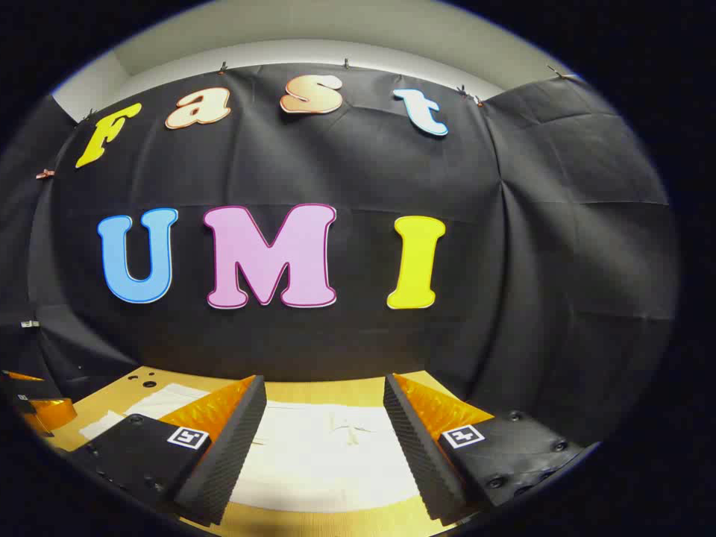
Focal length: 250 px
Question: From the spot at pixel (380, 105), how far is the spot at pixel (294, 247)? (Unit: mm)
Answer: Straight line: 599 mm.

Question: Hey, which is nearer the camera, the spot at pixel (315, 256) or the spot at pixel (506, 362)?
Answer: Looks like the spot at pixel (315, 256).

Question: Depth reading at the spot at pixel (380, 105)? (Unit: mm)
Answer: It's roughly 607 mm from the lens.

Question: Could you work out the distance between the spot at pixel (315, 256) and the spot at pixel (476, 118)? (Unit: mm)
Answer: Straight line: 934 mm.

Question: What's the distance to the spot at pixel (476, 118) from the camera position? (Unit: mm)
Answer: 716 mm, roughly.

